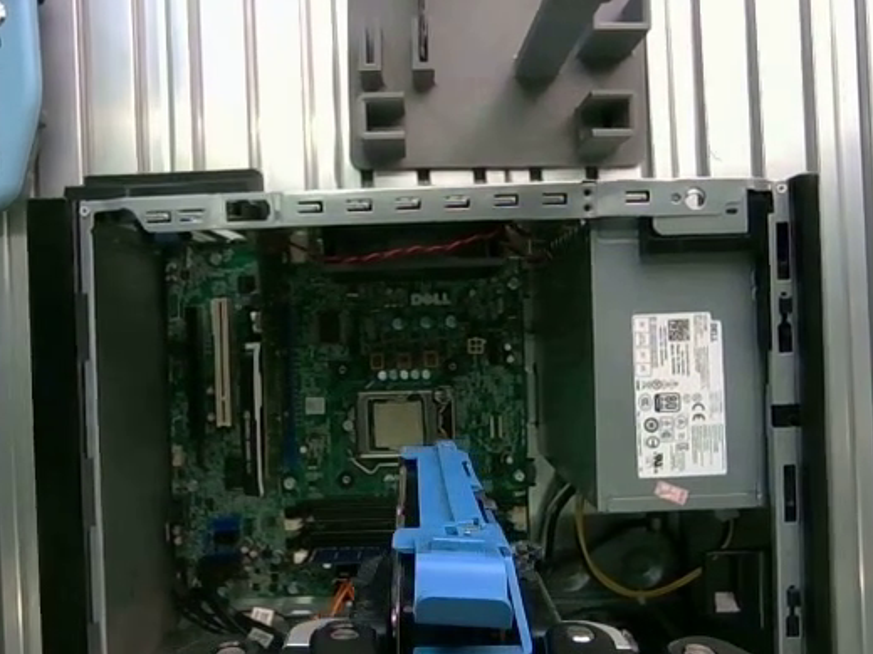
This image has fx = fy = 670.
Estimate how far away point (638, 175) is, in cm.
46.9
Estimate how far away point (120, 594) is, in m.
0.33
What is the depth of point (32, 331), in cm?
29.3
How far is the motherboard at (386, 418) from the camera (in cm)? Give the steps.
Real span ≈ 24.2 cm
Opposite edges: (171, 423), (525, 416)
Span in pixels = √((525 - 171)² + (423 - 416)²) = 354 px
Distance = focal length · real span / span in pixels = 670 · 24.2 / 354 = 45.8 cm
